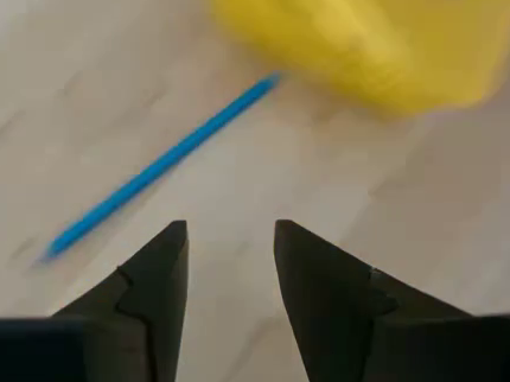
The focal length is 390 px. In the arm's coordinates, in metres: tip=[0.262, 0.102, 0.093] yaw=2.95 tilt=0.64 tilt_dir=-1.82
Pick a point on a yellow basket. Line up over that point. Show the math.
Yellow basket: at (375, 20)
Spot straight below the gripper: (210, 263)
Offset right in the picture ≈ 0.073 m
Offset up in the picture ≈ 0.107 m
Picture right, in the arm's axes = (cos(yaw), sin(yaw)) = (cos(2.95), sin(2.95)) = (-0.982, 0.190)
Picture up, in the arm's axes = (-sin(yaw), cos(yaw)) = (-0.190, -0.982)
Move = offset right × picture right + offset up × picture up = 0.073 × (-0.982, 0.190) + 0.107 × (-0.190, -0.982) = (-0.092, -0.091) m
New position = tip + move = (0.262, 0.102) + (-0.092, -0.091) = (0.170, 0.011) m
Distance to move = √((-0.092)² + (-0.091)²) = 0.129 m
Lined up to begin with (within 0.02 m)? 0.129 ≥ 0.02, so no
